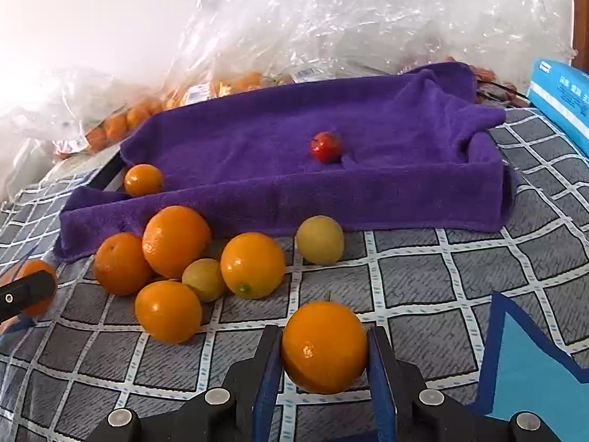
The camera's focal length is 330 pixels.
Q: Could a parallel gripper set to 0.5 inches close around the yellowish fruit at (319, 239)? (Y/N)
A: N
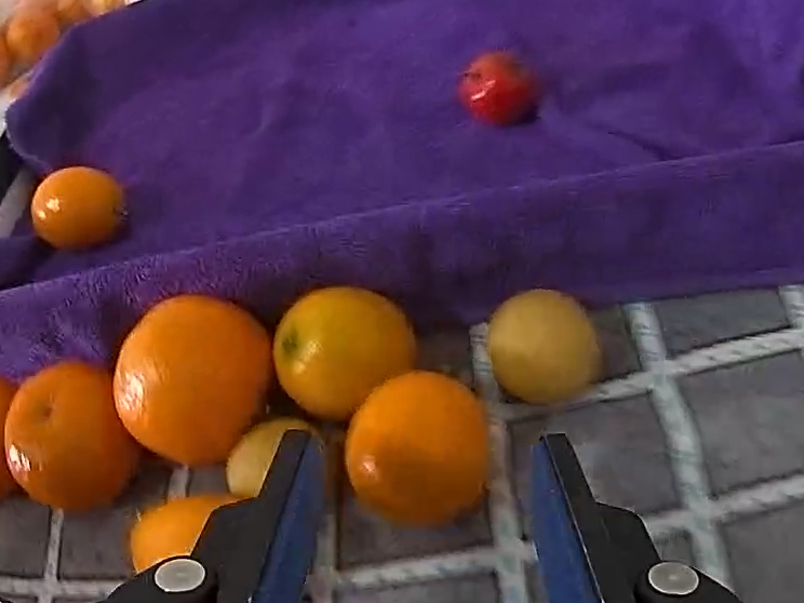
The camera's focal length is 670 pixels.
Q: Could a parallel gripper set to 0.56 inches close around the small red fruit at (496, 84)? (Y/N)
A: N
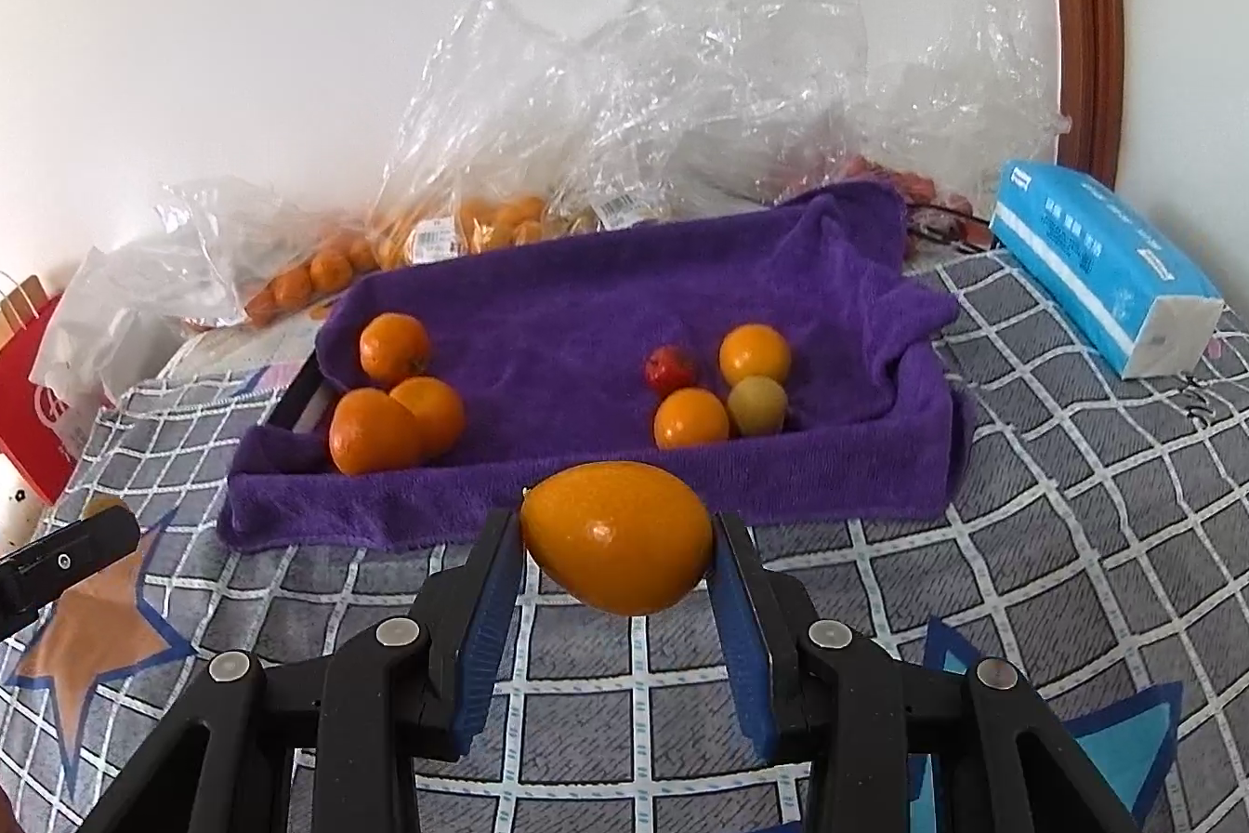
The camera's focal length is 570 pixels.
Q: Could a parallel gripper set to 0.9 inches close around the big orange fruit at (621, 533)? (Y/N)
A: N
